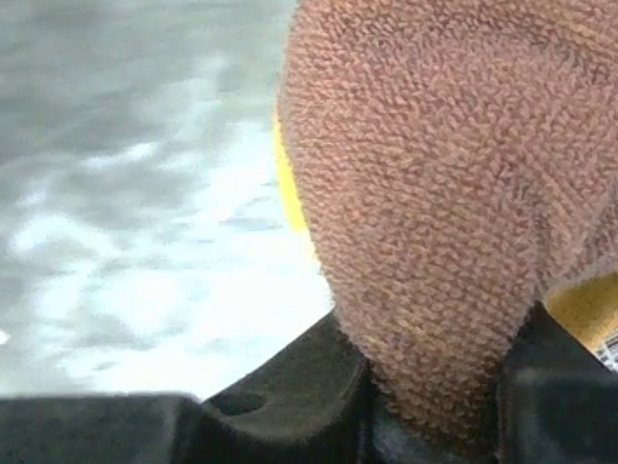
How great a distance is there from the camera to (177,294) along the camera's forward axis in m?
0.19

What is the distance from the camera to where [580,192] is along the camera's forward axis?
0.08 m

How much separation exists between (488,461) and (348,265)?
3.0cm

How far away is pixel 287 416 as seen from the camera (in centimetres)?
7.2

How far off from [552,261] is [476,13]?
32 mm

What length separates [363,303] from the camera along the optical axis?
9.2cm

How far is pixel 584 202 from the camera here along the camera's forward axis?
85 mm

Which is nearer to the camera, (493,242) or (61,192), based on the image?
(493,242)

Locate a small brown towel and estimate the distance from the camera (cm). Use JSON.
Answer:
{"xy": [608, 21], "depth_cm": 8.5}

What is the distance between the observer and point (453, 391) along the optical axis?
87 millimetres

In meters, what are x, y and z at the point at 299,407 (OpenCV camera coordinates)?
(0.000, 0.017, 0.077)

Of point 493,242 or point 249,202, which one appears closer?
point 493,242

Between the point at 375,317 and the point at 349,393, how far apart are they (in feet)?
0.04

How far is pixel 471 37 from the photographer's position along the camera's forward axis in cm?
8.8

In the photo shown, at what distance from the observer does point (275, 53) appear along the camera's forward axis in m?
0.16

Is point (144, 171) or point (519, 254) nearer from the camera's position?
point (519, 254)

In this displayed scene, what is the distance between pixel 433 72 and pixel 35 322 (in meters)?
0.14

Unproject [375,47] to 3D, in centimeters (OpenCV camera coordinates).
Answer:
(0.8, -2.3, 9.4)
